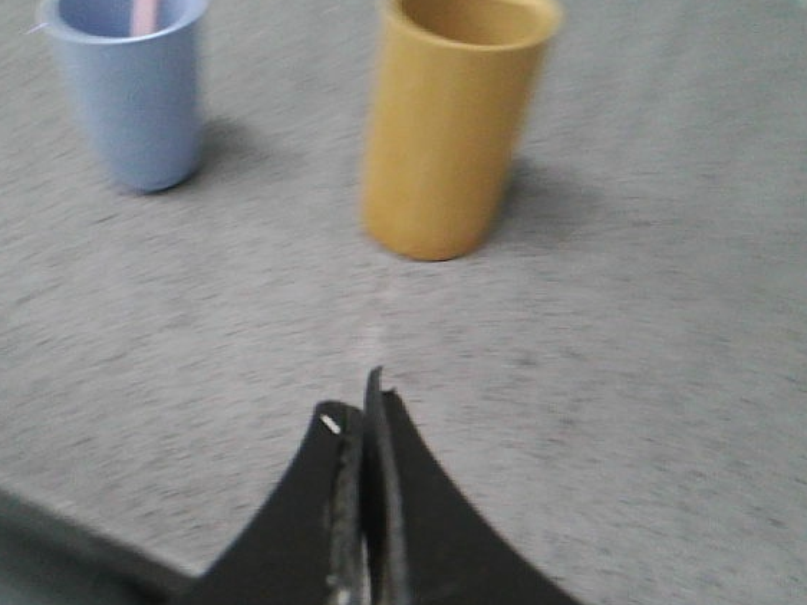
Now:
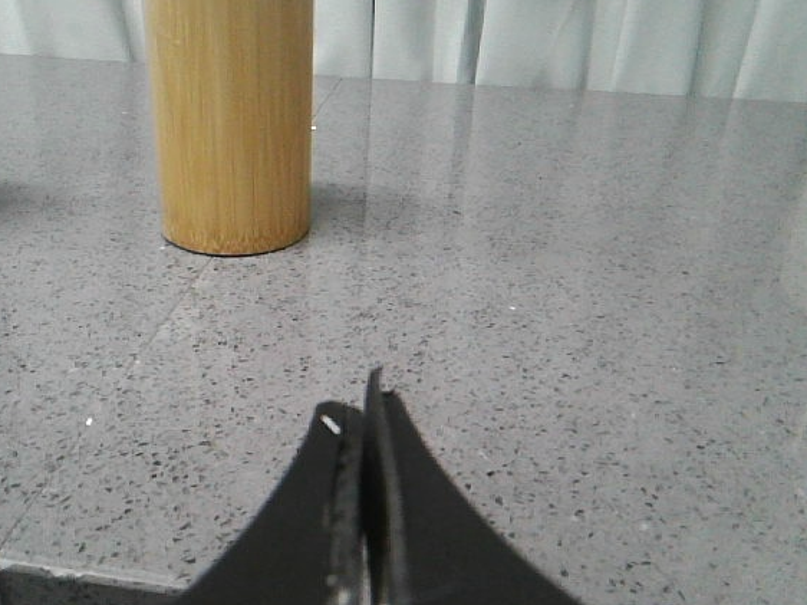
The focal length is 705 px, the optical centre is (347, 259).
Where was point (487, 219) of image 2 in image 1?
[672, 239]
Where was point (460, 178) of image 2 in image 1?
[657, 167]
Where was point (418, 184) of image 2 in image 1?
[610, 171]
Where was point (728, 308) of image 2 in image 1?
out of view
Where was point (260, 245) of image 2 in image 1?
[444, 253]
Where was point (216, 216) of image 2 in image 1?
[407, 229]
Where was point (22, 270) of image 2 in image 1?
[242, 251]
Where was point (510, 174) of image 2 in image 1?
[714, 166]
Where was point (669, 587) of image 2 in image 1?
out of view
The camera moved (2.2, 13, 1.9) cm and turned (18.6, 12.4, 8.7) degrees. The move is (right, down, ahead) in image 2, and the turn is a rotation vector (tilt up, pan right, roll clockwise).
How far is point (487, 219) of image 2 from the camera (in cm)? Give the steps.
In image 1: (672, 239)
Lens distortion: small
Without the rotation = (672, 239) rotated by (-18.6, -12.4, -8.7) degrees = (519, 430)
Disparity in y = 430 - 219 = 211 px
Pixels from centre = 430 - 259 = 171 px
Depth = (focal length * move down - pixels from centre * move ahead) / disparity = (705 * 13 - 171 * 1.9) / 211 = (9165 - 324.9) / 211 = 8840.1 / 211 = 41.9 cm
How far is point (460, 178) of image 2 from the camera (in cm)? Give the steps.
In image 1: (657, 167)
Lens distortion: small
Without the rotation = (657, 167) rotated by (-18.6, -12.4, -8.7) degrees = (489, 364)
Disparity in y = 364 - 178 = 186 px
Pixels from centre = 364 - 259 = 105 px
Depth = (focal length * move down - pixels from centre * move ahead) / disparity = (705 * 13 - 105 * 1.9) / 186 = (9165 - 199.5) / 186 = 8965.5 / 186 = 48.2 cm
